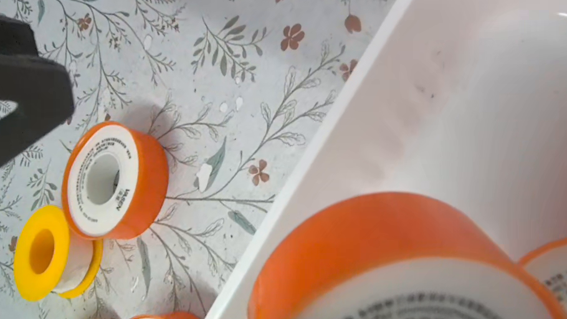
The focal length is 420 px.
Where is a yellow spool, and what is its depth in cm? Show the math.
Position in the image: (57, 257)
Edges: (20, 235), (86, 288)
Size in the image = sqrt((86 - 20)^2 + (288 - 235)^2) = 85 px
Physical size: about 6.0 cm
Distance = focal length * physical size / size in the image = 420 * 6.0 / 85 = 29.6 cm
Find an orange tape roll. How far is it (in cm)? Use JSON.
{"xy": [451, 291], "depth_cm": 8.1}
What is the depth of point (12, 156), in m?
0.114
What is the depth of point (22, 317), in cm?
31.6
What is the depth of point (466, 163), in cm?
19.5
